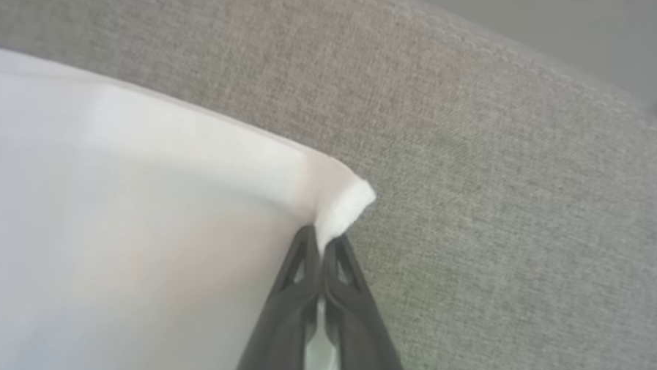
How far is the surface at (189, 217) from me, looking through this camera? (Unit: millimeters) Format: JSON
Answer:
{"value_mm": 93}
please estimate depth for the surface at (14, 218)
(Unit: millimeters) Format: JSON
Answer:
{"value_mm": 86}
How far off is the surface at (511, 217) from whoever took this picture? (Unit: millimeters) Format: JSON
Answer:
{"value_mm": 109}
how far is it the surface at (189, 217) to the surface at (370, 128)
(Unit: millimeters) Format: JSON
Answer:
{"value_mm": 57}
Camera distance of the surface at (370, 19)? (Unit: millimeters) Format: JSON
Answer:
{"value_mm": 115}
What distance separates the surface at (73, 259) from the camera? (Unit: millimeters) Format: JSON
Answer:
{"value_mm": 87}
Tell me the distance from the viewpoint to the surface at (370, 128). (Unit: millimeters) Format: JSON
Answer:
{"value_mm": 108}
i need the depth for the surface at (421, 323)
(Unit: millimeters) Format: JSON
Answer:
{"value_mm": 100}
